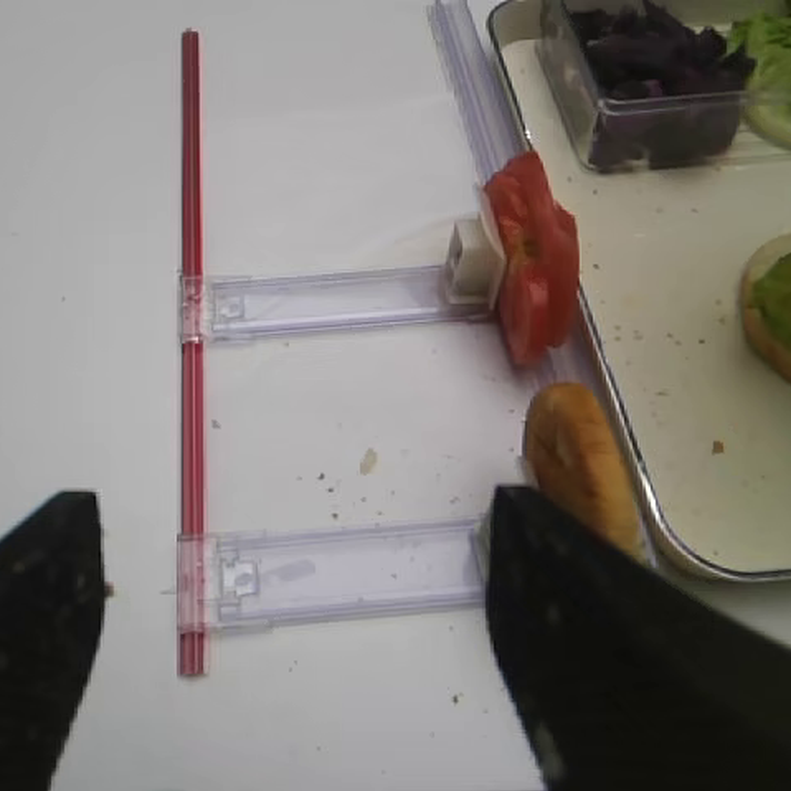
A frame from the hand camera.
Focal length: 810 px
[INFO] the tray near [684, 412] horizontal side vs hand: right
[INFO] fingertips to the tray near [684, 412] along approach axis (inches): 8.1
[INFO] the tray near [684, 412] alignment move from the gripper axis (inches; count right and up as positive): (6.5, -3.0)
